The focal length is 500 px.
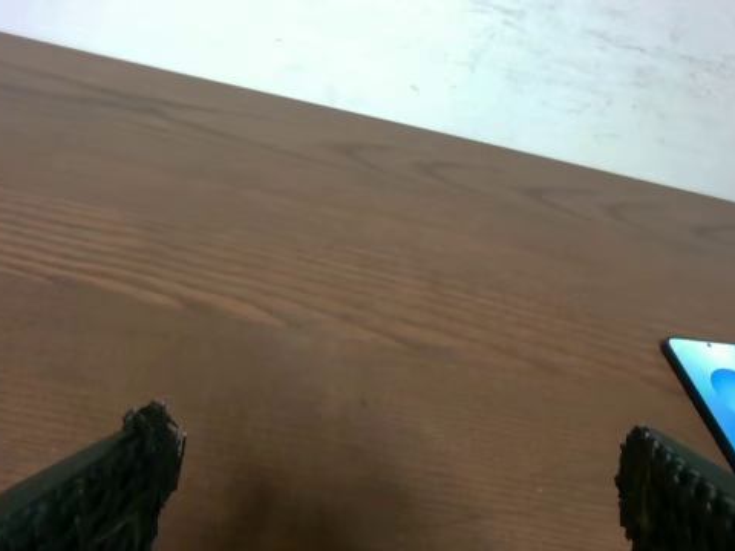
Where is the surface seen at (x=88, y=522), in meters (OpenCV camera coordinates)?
(-0.044, 0.039, 0.081)

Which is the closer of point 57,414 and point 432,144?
point 57,414

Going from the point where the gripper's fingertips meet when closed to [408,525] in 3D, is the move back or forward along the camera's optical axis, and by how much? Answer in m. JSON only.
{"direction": "forward", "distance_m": 0.130}

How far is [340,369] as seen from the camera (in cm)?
28.8

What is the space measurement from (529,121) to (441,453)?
439 mm

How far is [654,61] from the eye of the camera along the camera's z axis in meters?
0.51

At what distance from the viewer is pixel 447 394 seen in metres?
0.29

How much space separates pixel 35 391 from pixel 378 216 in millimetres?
264

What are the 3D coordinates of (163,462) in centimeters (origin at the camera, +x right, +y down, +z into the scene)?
(-4.0, 3.7, 9.9)

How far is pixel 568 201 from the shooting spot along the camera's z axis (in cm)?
51.1

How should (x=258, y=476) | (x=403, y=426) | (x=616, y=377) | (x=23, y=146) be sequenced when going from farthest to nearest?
(x=23, y=146) → (x=616, y=377) → (x=403, y=426) → (x=258, y=476)

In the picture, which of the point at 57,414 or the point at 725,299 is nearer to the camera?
the point at 57,414

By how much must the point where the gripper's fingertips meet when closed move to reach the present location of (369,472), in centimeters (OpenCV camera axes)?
(-0.4, 6.2, 14.7)

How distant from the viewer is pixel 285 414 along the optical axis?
259 millimetres

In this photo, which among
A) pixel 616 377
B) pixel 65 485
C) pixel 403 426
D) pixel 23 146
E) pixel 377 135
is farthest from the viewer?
pixel 377 135

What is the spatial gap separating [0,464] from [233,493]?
0.10 meters

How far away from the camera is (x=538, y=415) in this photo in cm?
28.7

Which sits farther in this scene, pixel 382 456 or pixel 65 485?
pixel 382 456

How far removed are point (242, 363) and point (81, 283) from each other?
111 millimetres

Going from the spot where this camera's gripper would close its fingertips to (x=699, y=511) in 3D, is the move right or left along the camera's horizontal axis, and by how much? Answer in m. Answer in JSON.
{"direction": "right", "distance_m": 0.046}

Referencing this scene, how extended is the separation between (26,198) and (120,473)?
340mm

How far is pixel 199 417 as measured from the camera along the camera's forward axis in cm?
25.0

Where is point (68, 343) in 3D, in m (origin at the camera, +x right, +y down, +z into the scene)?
(-0.156, 0.036, 0.269)

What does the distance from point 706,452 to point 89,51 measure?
0.68 meters

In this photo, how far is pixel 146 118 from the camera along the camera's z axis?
0.47 meters

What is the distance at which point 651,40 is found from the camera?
50.1cm

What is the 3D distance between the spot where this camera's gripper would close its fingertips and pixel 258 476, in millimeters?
158
